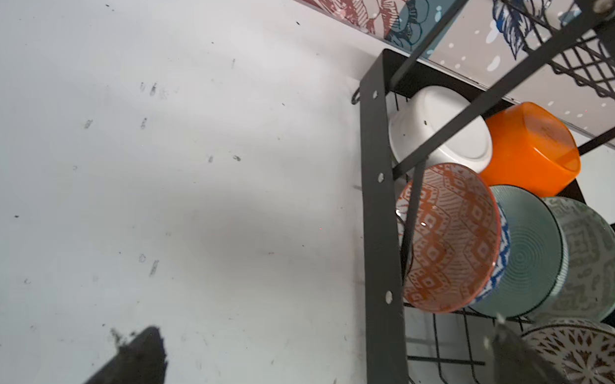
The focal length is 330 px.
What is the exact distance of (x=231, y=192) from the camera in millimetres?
302

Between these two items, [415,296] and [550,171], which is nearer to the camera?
[415,296]

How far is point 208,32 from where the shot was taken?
14.31 inches

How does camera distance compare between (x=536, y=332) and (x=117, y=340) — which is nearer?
(x=117, y=340)

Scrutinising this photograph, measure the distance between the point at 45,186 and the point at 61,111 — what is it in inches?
2.45

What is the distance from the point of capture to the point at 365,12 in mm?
493

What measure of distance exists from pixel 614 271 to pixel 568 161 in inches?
4.65

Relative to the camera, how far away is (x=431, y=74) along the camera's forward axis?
384 mm

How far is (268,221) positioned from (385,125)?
0.136 meters

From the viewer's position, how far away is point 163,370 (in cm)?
10.4

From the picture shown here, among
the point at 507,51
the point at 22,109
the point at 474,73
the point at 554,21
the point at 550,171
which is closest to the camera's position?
the point at 22,109

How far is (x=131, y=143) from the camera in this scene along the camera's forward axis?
286mm

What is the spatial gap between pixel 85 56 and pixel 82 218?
0.145 meters

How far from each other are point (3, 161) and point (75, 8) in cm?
15.8

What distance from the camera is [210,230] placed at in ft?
0.929

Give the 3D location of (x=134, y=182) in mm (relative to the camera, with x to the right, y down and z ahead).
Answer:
(-137, -9, 275)

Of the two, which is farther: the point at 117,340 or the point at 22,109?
the point at 22,109

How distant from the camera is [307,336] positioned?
279mm

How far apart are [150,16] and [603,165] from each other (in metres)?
0.772

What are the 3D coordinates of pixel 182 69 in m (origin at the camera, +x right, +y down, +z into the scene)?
(-0.125, -0.117, 0.332)

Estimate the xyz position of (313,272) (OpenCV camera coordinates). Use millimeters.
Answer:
(7, 63, 302)

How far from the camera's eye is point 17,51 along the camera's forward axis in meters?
0.279

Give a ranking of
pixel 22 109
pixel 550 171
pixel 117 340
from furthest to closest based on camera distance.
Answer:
pixel 550 171, pixel 22 109, pixel 117 340
